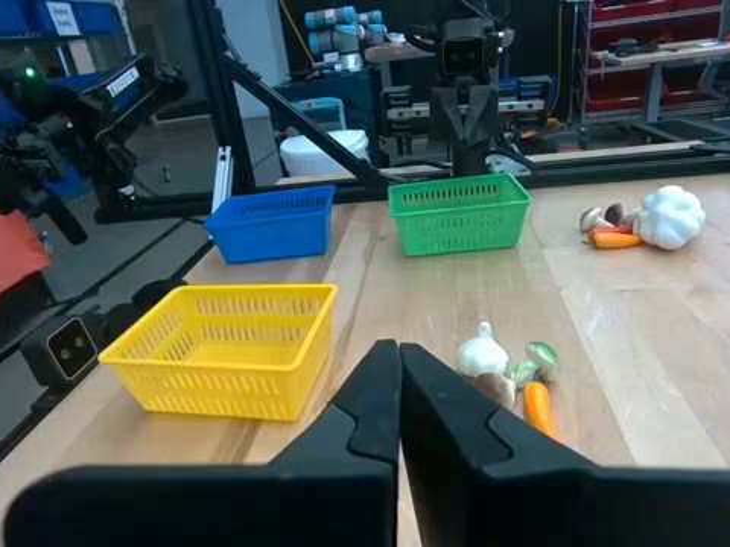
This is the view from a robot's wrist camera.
Question: What would it take, sideways and vertically, for the arm to point at the orange carrot at 537,394 in cm? No need to be exact. Use signs: + is left and up.
Answer: -11, -13

Question: Sideways adjustment for the yellow basket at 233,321 in cm? No need to be exact. Positive means left.
Answer: 12

Question: How far forward until the jaws are level with the yellow basket in cm? No need to be exact.
Answer: 30

